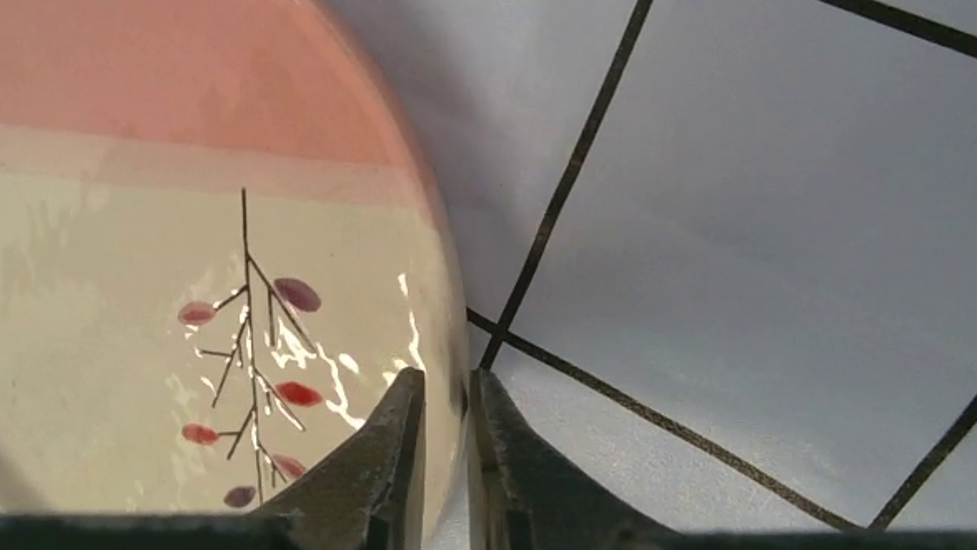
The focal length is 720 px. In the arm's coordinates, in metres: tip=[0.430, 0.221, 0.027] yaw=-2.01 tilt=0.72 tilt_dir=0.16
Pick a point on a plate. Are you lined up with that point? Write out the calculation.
Plate: at (157, 240)
Spot straight below the gripper: (460, 370)
Error right in the picture ≈ -0.087 m
Error up in the picture ≈ 0.020 m
Picture right, in the arm's axes = (cos(yaw), sin(yaw)) = (cos(-2.01), sin(-2.01)) = (-0.425, -0.905)
Picture up, in the arm's axes = (-sin(yaw), cos(yaw)) = (0.905, -0.425)
Move = error right * picture right + error up * picture up = -0.087 * (-0.425, -0.905) + 0.020 * (0.905, -0.425) = (0.055, 0.070) m
New position = tip + move = (0.430, 0.221) + (0.055, 0.070) = (0.485, 0.291) m
Distance to move = sqrt(0.055^2 + 0.070^2) = 0.089 m
Lined up (within 0.02 m)? 0.089 >= 0.02, so no
